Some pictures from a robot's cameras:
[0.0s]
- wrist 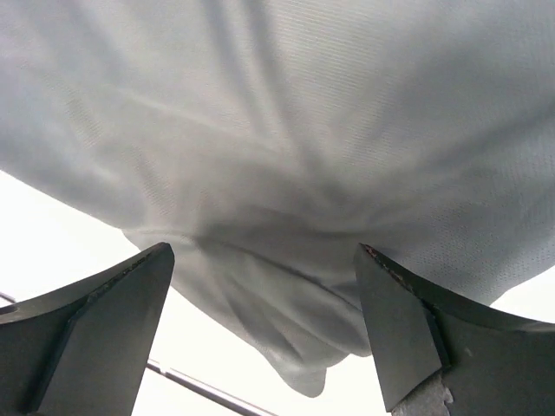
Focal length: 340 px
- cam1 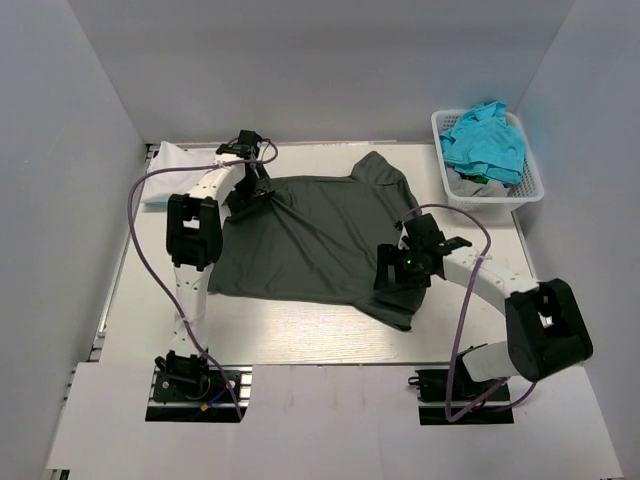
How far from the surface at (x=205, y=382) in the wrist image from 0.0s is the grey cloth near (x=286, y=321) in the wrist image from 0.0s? 5.2in
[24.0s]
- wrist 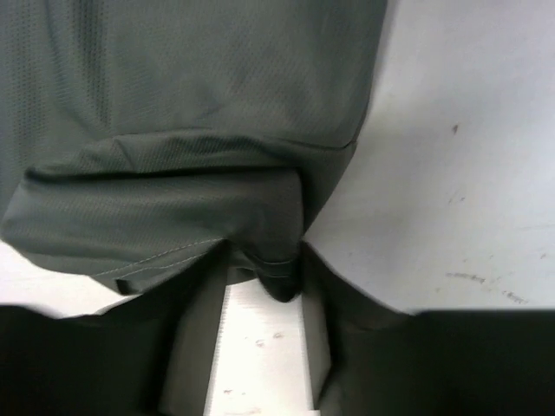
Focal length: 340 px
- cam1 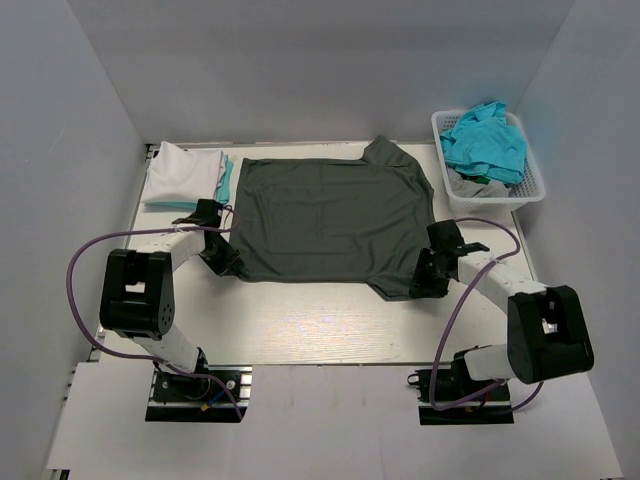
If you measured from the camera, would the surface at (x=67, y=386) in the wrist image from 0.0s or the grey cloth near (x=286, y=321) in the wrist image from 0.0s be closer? the surface at (x=67, y=386) in the wrist image from 0.0s
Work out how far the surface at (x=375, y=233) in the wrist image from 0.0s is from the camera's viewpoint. 6.2in
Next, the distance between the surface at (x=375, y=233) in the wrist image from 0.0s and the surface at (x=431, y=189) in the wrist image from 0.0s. 1.3in
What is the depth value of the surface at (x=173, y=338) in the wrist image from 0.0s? 10.3in
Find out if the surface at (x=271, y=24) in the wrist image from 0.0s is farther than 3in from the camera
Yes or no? yes
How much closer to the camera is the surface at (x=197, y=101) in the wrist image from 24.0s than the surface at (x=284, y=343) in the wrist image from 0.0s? 3.6in
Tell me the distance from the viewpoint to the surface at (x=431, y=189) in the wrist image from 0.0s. 5.5in
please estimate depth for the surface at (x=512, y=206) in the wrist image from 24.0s 4.6in
